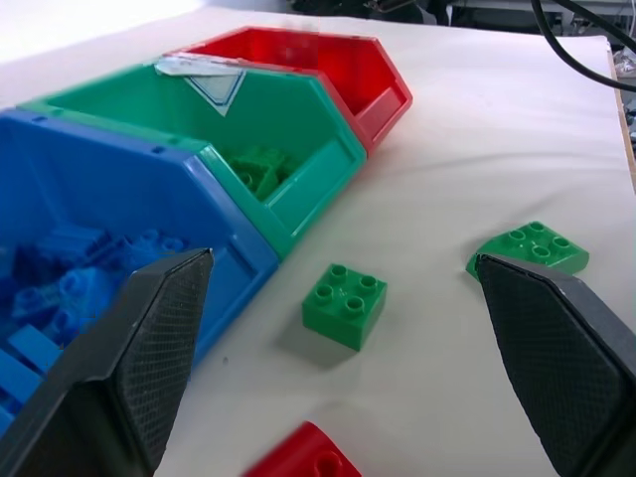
Say the depth of the surface at (339, 373). Answer: 17.8cm
Checking: how far is the surface at (599, 377) from my camera right now? Answer: 6.1cm
How far do you reckon the surface at (599, 377) is from the surface at (349, 262)? Answer: 17.5cm
What's the distance to the surface at (144, 95) from the camera position? Answer: 29.6cm
Is the surface at (21, 291) less than 10cm out from the lens? Return a boolean. Answer: false
the depth at the surface at (349, 262)? Answer: 23.4cm
What's the distance between the surface at (151, 148) and the surface at (144, 95)? Answer: 13.7cm
how far away is the surface at (151, 148) from the camera in this shot Answer: 18.8cm
